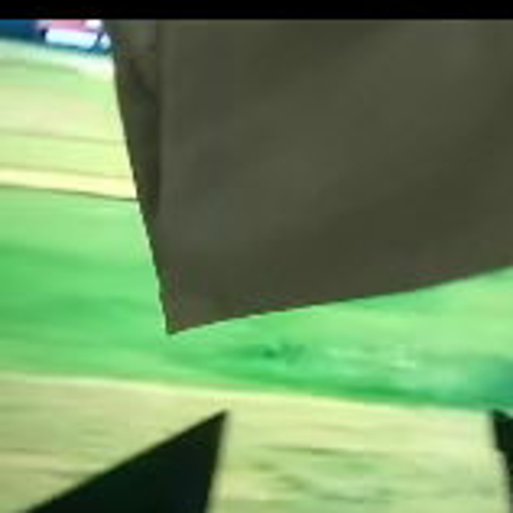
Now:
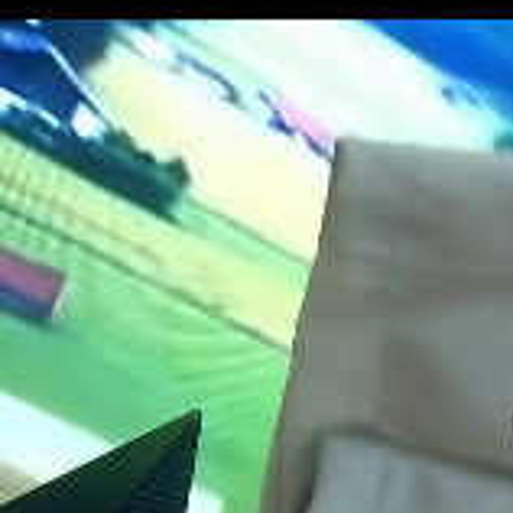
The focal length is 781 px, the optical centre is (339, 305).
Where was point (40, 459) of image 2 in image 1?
out of view
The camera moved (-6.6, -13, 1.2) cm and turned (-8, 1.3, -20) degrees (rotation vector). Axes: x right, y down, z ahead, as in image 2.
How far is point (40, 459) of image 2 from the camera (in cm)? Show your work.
Same point in image 1: out of view, so can't triangulate
Estimated depth ≈ 25.9 cm
